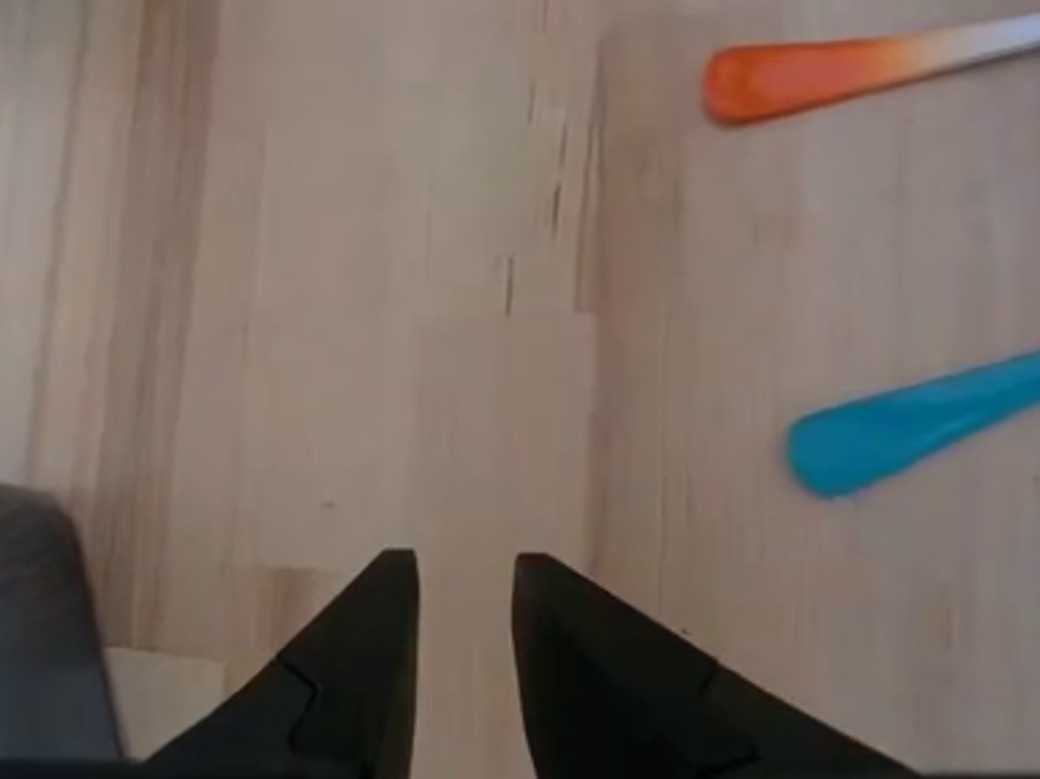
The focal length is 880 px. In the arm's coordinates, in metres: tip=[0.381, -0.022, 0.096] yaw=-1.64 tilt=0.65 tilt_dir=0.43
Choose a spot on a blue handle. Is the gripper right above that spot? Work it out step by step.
Blue handle: at (861, 439)
Where the gripper would land: (593, 621)
Gap right in the image ≈ 0.059 m
Gap up in the image ≈ 0.037 m
Image right, in the arm's axes = (cos(yaw), sin(yaw)) = (cos(-1.64), sin(-1.64)) = (-0.069, -0.998)
Image up, in the arm's axes = (-sin(yaw), cos(yaw)) = (0.998, -0.069)
Move = gap right × image right + gap up × image up = 0.059 × (-0.069, -0.998) + 0.037 × (0.998, -0.069) = (0.033, -0.061) m
Goal = tip + move = (0.381, -0.022) + (0.033, -0.061) = (0.414, -0.083) m
Length of the move = √(0.033² + (-0.061)²) = 0.069 m
Lined up (within 0.02 m)? 0.069 ≥ 0.02, so no
